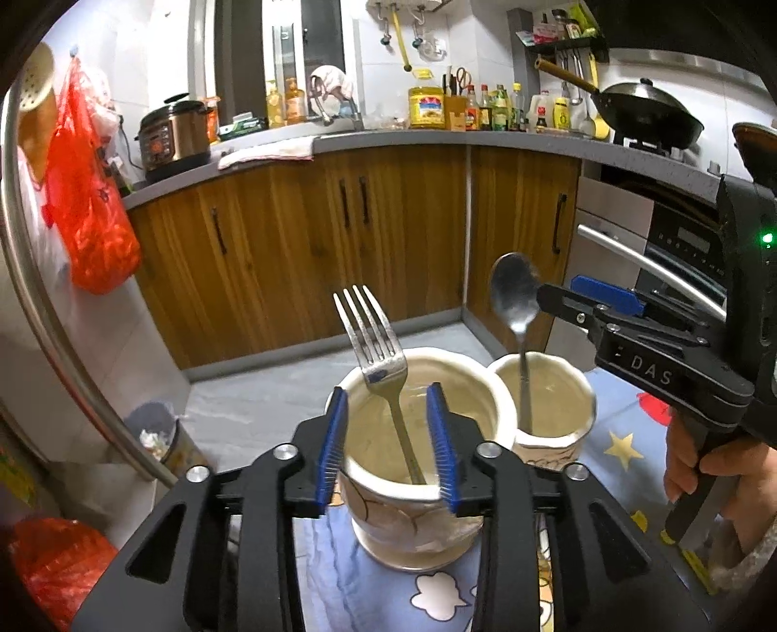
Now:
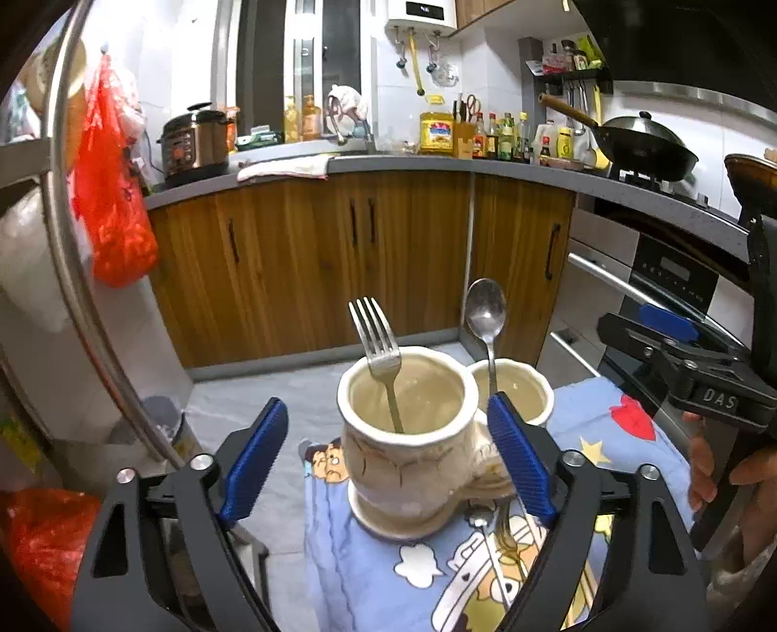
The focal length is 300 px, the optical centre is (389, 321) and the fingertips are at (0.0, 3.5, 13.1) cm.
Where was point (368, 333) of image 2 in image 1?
[361, 334]
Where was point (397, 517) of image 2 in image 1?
[411, 551]
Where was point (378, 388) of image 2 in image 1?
[379, 402]
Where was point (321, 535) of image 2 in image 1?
[324, 568]
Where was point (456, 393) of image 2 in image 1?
[480, 403]
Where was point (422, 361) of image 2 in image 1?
[433, 366]
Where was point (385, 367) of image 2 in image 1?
[385, 377]
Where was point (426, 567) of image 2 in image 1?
[447, 597]
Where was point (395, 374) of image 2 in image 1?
[400, 385]
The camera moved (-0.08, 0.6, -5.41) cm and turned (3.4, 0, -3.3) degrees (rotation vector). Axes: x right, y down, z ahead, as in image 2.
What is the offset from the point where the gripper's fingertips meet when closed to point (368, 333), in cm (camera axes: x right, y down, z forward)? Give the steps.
Same point in image 1: (361, 334)
Lens distortion: small
Without the rotation = (361, 334) rotated by (-3.4, 0, 3.3) degrees = (360, 350)
Parallax in y = 350 - 333 = 17 px
Pixels from centre = 350 - 321 = 29 px
Depth = (focal length * move down - pixels from centre * move ahead) / parallax = (300 * 0.6 - 29 * (-5.41)) / 17 = (180 - (-156.89)) / 17 = 336.89 / 17 = 19.8 cm
Right of the camera = (x - centre x) * depth / focal length = (368 - 389) * 19.8 / 300 = -1.4 cm
Down from the camera = (y - centre y) * depth / focal length = (333 - 321) * 19.8 / 300 = 0.8 cm
From the fingertips = (right, down, depth) - fingertips = (-1.4, 0.8, 19.8) - (0.0, 3.5, 13.1) = (-1.4, -2.7, 6.7) cm
Between the fingers? no
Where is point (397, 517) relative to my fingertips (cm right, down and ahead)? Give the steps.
Same point in image 1: (411, 551)
Lens distortion: too large to triangulate
Depth: about 19.8 cm
Right of the camera: about 0.6 cm
Down from the camera: about 15.3 cm
From the fingertips = (right, down, depth) - fingertips = (0.6, 15.3, 19.8) - (0.0, 3.5, 13.1) = (0.6, 11.8, 6.7) cm
Between the fingers? no
